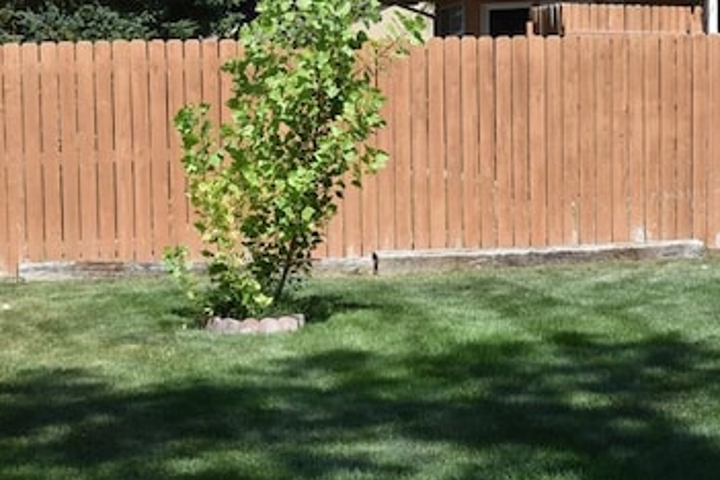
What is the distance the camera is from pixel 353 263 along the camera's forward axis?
36.8 ft

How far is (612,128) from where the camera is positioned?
1156 centimetres

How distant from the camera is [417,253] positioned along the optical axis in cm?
1120

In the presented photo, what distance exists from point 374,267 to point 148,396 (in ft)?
16.0

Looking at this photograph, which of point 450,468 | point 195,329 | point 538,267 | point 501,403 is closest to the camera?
point 450,468

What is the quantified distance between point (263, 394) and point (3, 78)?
559cm

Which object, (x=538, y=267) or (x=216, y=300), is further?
(x=538, y=267)

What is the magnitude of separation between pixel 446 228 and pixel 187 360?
456cm

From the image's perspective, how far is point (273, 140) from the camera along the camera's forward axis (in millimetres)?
7960

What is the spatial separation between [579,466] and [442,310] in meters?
3.80

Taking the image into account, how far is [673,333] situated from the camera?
7.77 metres

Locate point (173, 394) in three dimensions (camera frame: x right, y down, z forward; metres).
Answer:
(-0.81, 0.67, 6.44)

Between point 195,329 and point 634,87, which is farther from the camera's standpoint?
point 634,87

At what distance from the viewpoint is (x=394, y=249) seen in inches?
453

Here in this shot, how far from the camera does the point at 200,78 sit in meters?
11.2

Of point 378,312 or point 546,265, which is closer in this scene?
point 378,312

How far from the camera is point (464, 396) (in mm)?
6286

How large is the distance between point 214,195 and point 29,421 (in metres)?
2.23

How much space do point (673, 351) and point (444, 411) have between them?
5.65 ft

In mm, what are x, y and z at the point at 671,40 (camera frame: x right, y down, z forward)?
(2427, -1557, 11493)

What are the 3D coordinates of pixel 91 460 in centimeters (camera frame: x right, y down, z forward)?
(-96, 79, 532)

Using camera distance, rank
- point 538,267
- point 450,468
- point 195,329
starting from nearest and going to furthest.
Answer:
point 450,468
point 195,329
point 538,267

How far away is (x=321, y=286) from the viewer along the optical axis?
1026 centimetres
